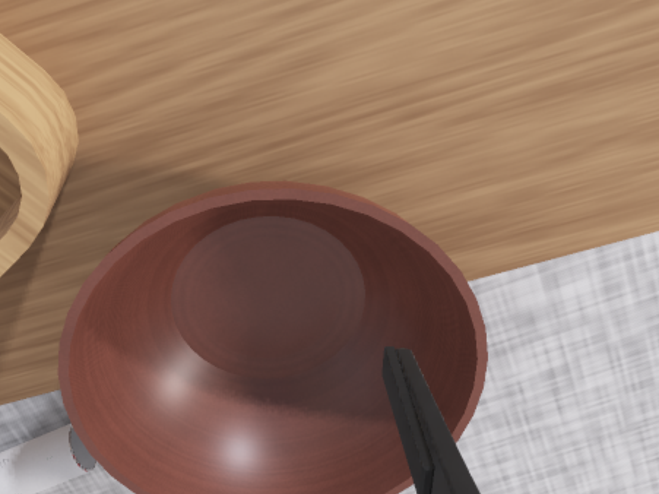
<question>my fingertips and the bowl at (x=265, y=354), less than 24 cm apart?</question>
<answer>yes</answer>
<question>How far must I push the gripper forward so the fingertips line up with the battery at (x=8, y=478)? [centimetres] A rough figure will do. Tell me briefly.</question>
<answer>8 cm in the pointing direction.</answer>
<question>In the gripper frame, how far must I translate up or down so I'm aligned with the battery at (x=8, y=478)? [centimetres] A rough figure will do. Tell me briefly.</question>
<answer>Around 11 cm down, I think.</answer>
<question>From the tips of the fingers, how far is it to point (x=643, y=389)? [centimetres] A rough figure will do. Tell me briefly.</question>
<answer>Estimated at 21 cm.</answer>
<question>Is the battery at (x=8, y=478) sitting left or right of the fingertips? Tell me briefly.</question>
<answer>Going by the photo, left.</answer>
